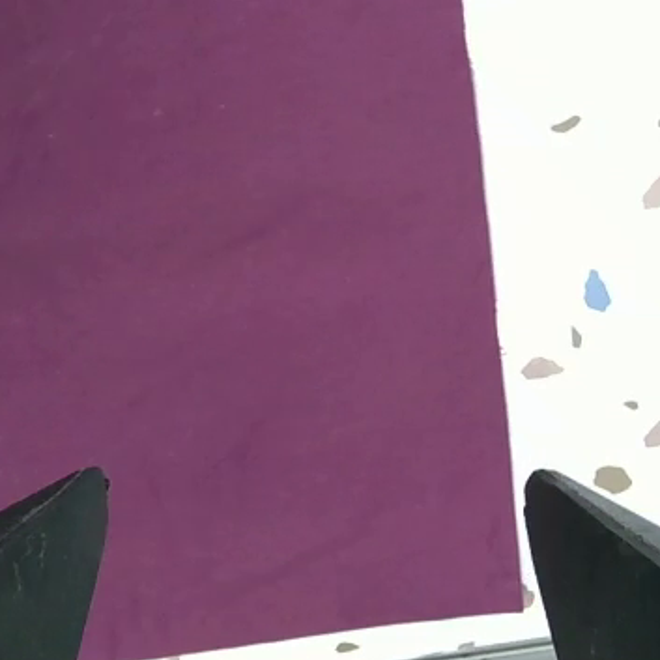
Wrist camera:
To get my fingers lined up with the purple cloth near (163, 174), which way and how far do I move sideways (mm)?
left 69 mm

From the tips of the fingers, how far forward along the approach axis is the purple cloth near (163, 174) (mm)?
202 mm

